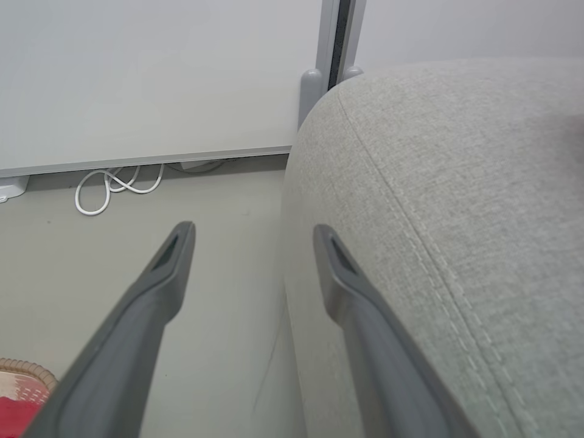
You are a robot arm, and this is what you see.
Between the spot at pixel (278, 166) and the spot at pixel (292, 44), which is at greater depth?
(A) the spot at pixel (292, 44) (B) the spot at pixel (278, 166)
B
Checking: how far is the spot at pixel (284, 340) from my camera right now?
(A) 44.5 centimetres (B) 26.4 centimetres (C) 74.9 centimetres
A
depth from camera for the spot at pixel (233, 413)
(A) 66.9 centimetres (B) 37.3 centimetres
B
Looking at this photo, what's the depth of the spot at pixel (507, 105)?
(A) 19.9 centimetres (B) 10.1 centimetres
A
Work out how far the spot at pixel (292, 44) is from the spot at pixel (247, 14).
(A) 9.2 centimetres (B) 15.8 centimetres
A
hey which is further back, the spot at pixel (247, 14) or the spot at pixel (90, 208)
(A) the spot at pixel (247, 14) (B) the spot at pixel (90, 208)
B
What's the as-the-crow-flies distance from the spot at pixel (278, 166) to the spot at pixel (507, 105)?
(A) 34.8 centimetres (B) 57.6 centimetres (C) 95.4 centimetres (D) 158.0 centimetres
B
